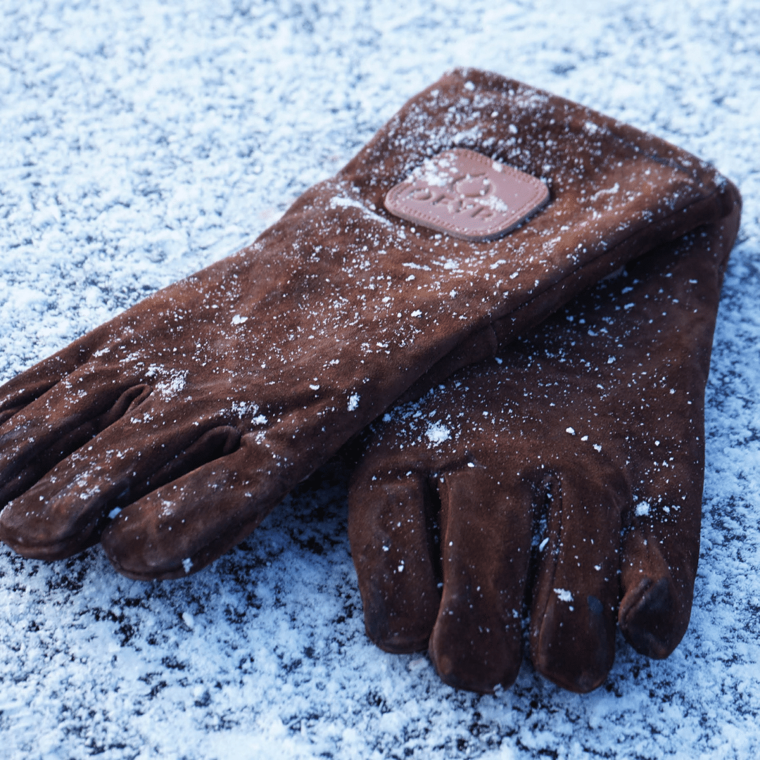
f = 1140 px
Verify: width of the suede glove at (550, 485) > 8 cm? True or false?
True
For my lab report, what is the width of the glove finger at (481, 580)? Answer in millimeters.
33
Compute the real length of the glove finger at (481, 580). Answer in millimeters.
90
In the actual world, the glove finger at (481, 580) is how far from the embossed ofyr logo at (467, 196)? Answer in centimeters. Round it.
24
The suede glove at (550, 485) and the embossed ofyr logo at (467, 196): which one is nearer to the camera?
suede glove
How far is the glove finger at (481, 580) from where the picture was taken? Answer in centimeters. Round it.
46
